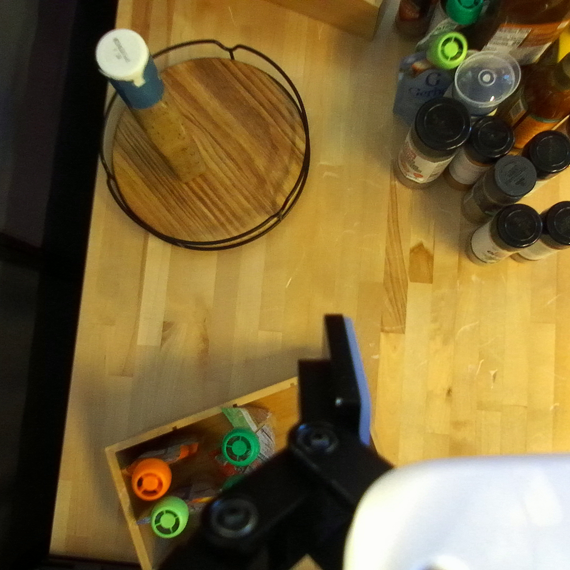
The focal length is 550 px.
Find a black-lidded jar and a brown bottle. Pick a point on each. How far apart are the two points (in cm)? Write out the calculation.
Black-lidded jar: at (510, 232), depth ≈ 54.0 cm
Brown bottle: at (545, 100), depth ≈ 54.8 cm
Offset across the image ≈ 13.8 cm
Depth offset = 54.8 − 54.0 = 0.8 cm
Distance = √(offset across the image² + depth offset²) = √(13.8² + 0.8²) = 13.8 cm
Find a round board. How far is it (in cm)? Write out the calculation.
Position in the image: (232, 102)
Edge pixels: (143, 221), (276, 81)
Span in pixels = √((276 − 143)² + (221 − 81)²) = 193 px
Real span ≈ 22.7 cm
Distance from the camera = focal length × real span ÷ span in pixels = 550 × 22.7 ÷ 193 = 64.7 cm
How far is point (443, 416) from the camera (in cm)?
62.6
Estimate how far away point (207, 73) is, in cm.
65.9
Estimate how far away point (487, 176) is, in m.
0.56
